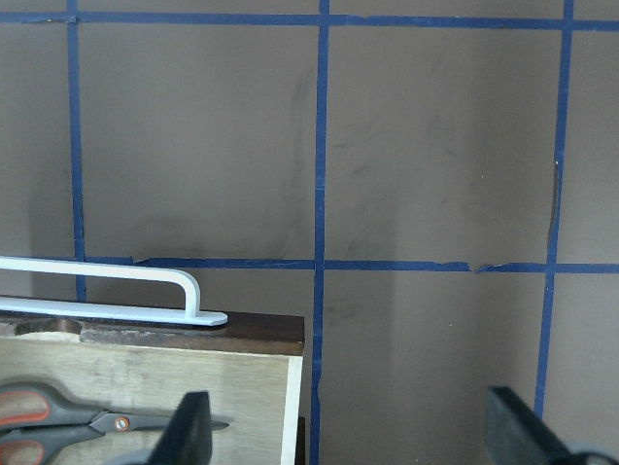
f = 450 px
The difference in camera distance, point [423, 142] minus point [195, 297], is 135 millimetres.
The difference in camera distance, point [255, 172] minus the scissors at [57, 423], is 108 millimetres.
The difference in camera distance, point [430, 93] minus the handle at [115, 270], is 132 millimetres.
